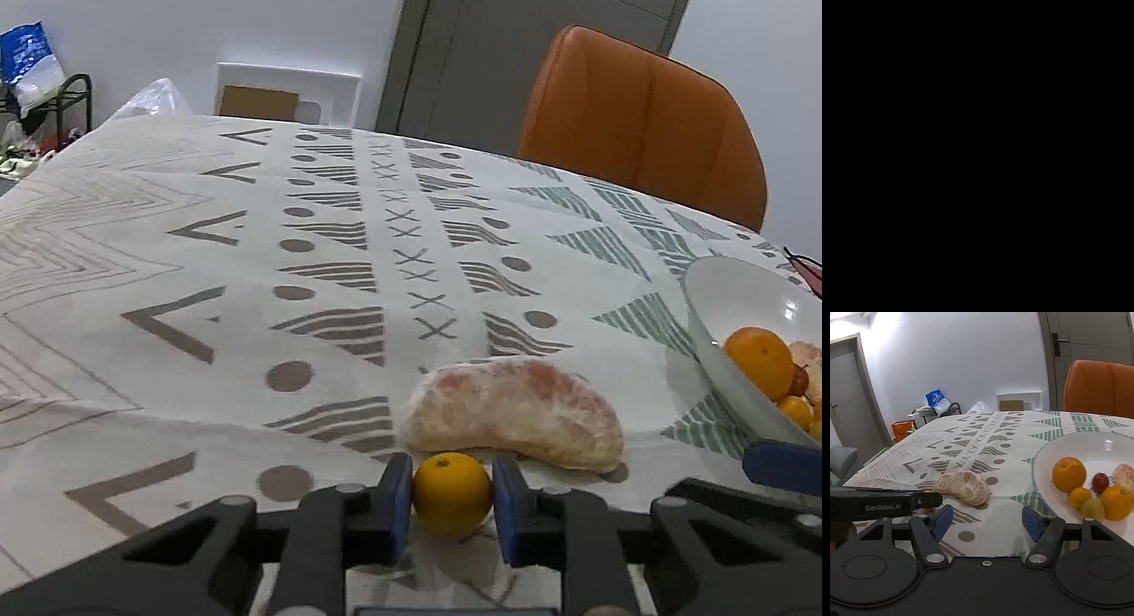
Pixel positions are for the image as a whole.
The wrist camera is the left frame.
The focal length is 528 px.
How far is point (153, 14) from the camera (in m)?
1.189
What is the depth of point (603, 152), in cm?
70.5
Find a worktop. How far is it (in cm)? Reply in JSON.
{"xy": [178, 266], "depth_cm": 22.4}
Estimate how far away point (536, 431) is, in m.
0.193
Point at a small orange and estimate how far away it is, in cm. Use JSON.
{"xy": [453, 492], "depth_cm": 13.3}
